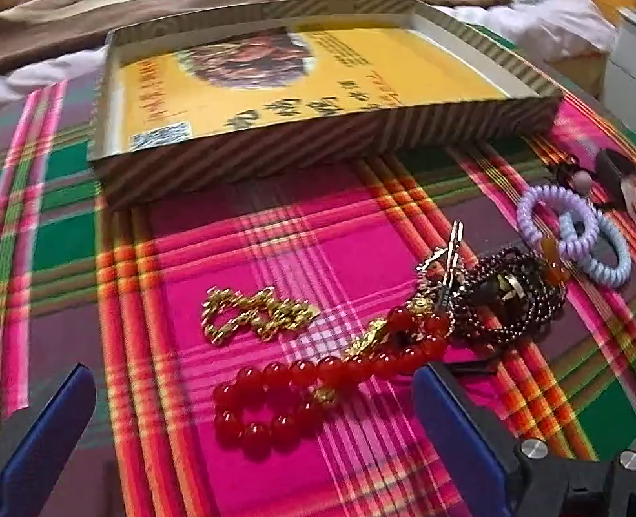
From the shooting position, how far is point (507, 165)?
0.763 feet

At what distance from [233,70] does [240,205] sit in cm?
15.3

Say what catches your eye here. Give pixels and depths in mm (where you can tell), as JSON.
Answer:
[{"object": "gold chain", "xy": [254, 313]}, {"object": "red bead bracelet", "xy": [292, 394]}, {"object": "striped shallow box", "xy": [312, 148], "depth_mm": 201}]

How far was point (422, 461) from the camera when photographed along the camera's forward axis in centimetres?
12.2

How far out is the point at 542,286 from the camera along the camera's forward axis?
6.45 inches

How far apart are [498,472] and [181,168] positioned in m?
0.176

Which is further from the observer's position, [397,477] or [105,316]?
[105,316]

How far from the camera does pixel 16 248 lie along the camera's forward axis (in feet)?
0.542

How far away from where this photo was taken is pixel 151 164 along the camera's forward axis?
0.171m

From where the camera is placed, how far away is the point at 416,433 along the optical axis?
5.05 inches

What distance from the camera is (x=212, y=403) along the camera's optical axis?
13.1 centimetres

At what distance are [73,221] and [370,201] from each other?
15.7 cm

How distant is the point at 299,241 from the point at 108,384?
0.336 feet

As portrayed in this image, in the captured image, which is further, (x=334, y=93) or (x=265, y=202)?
(x=334, y=93)

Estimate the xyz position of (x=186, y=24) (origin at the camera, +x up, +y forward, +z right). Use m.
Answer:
(0.222, 0.313, -0.116)

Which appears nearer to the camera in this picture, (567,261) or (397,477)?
(397,477)

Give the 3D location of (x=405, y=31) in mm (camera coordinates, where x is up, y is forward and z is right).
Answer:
(244, 375, 104)

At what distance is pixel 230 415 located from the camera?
0.401 ft
